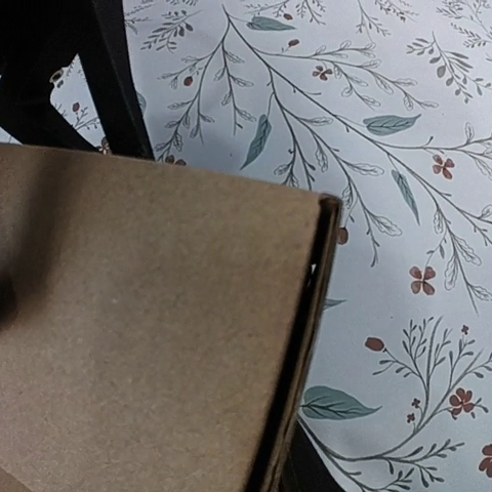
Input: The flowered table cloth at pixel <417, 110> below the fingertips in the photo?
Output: no
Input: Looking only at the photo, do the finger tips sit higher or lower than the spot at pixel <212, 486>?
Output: higher
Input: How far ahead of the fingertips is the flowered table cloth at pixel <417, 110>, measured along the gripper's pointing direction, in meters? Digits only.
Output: 0.122
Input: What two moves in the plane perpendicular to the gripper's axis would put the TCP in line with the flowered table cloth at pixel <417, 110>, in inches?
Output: right by 3.8 and up by 3.3
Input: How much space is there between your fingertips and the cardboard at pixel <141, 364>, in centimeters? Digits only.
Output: 5.4
